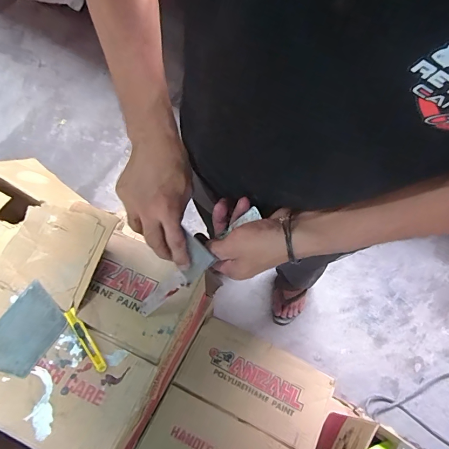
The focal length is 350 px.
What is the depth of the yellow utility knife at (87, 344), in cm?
55.6
